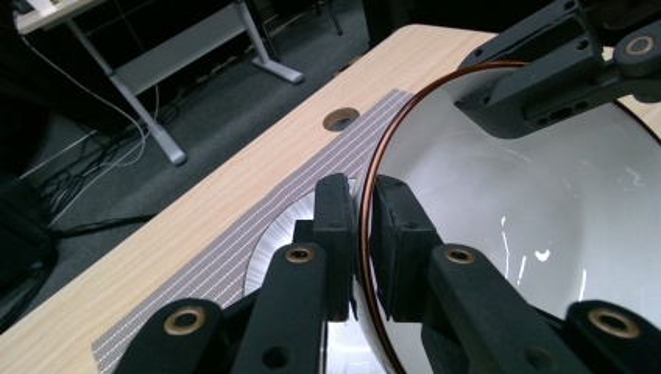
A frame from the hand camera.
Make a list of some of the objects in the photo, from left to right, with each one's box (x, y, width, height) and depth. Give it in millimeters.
gray metal desk: [17, 0, 287, 165]; 1836 mm
gray striped placemat: [92, 90, 320, 284]; 332 mm
white plate: [245, 192, 140, 182]; 242 mm
white plate: [371, 69, 290, 303]; 133 mm

